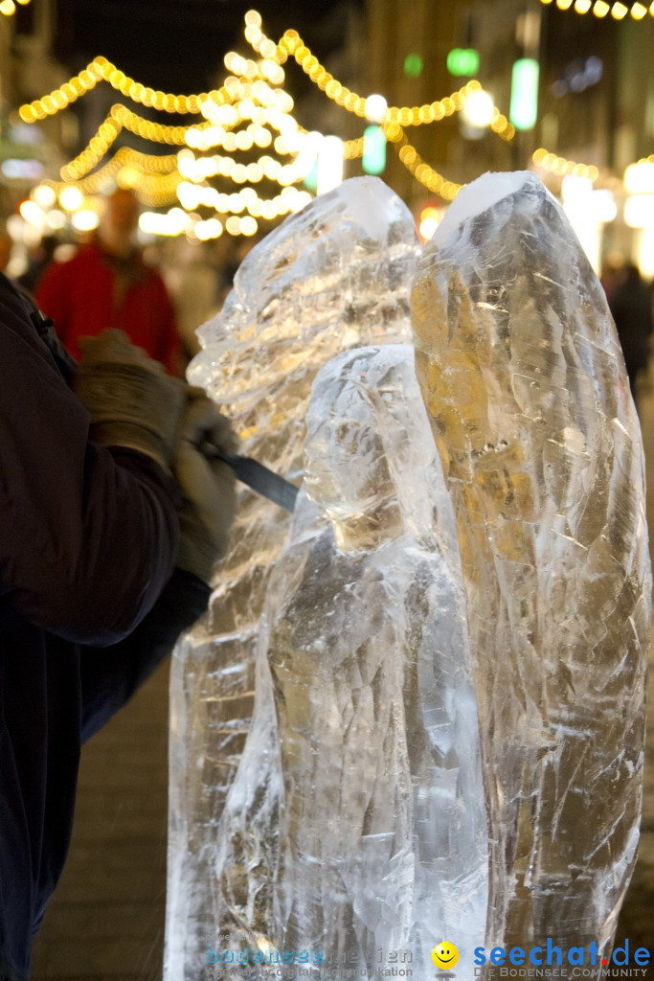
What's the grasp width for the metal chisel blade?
0.03 metres
